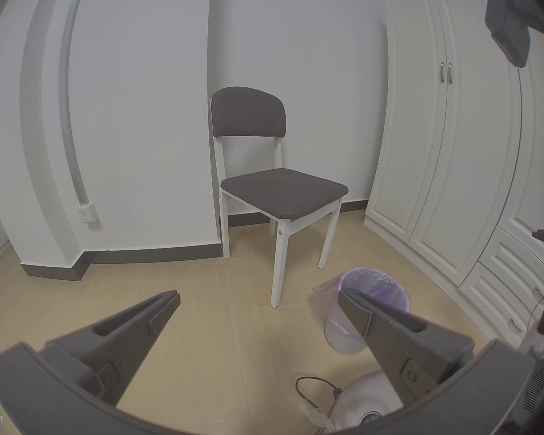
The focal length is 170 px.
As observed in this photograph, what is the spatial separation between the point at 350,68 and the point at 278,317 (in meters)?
1.477

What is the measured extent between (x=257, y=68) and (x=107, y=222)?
3.630 ft

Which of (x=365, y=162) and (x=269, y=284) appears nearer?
(x=269, y=284)

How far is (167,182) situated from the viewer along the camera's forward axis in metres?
0.629

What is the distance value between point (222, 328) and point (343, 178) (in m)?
1.239

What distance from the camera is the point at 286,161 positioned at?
3.448 feet

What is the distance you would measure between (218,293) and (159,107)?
0.788 m

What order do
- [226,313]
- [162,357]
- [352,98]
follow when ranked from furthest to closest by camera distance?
[352,98]
[226,313]
[162,357]

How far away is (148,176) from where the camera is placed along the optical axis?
0.591 m

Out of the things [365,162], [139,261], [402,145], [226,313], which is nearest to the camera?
[226,313]

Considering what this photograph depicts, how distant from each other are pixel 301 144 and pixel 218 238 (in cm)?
75.2

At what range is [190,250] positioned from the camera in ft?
2.633

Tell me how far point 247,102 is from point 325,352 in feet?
3.191

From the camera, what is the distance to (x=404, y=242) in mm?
941

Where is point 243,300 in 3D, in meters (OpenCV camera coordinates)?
(-0.112, 0.344, 0.666)

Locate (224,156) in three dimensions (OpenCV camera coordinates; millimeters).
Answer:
(-261, -340, 907)

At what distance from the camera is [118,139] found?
0.477 m

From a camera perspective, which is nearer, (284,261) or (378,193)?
(284,261)

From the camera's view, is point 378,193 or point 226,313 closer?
point 226,313

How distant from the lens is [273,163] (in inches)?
40.20

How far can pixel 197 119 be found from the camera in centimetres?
55.7

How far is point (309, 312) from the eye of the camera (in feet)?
2.094

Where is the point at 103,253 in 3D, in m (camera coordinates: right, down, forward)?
(-0.883, 0.209, 0.654)
